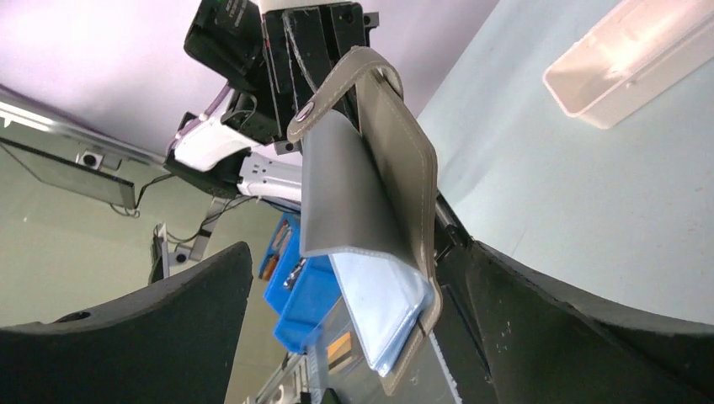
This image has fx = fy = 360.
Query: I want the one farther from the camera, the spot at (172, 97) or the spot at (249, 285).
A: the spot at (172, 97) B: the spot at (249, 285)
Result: A
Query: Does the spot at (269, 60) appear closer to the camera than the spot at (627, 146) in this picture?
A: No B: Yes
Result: B
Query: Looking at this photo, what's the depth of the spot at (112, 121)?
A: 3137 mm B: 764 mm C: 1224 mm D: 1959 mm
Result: B
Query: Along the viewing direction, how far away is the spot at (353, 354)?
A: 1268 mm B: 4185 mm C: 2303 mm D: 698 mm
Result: D
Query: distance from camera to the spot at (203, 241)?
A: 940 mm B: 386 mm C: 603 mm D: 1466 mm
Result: A
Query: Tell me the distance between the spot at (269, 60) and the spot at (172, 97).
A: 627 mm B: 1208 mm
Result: A
